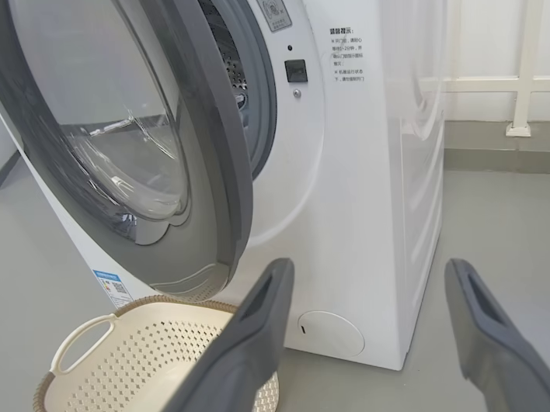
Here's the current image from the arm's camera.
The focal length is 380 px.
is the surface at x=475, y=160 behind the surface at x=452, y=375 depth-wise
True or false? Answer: True.
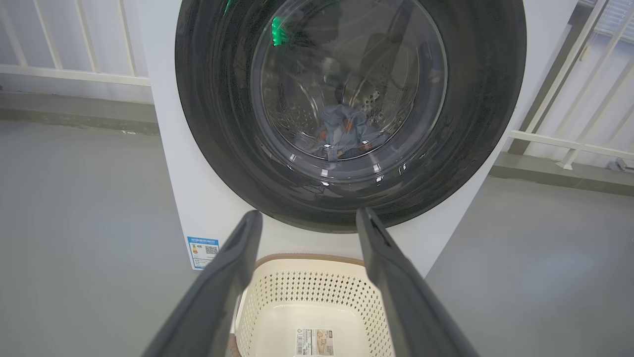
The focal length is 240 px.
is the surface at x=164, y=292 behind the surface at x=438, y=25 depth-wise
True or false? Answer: True.
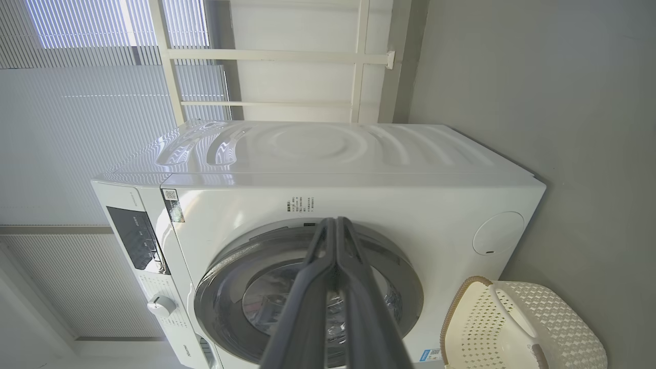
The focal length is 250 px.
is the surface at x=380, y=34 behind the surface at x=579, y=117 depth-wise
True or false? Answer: True.
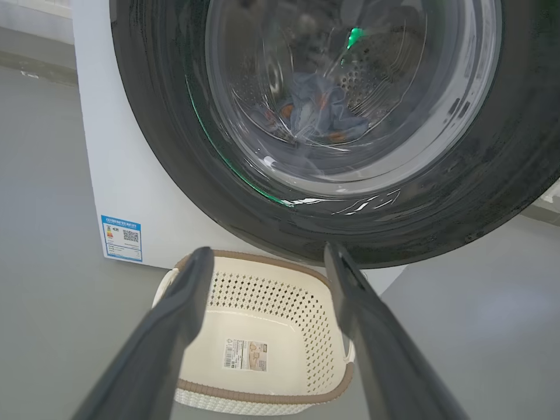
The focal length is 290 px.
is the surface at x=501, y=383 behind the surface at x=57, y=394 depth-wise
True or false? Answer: True.
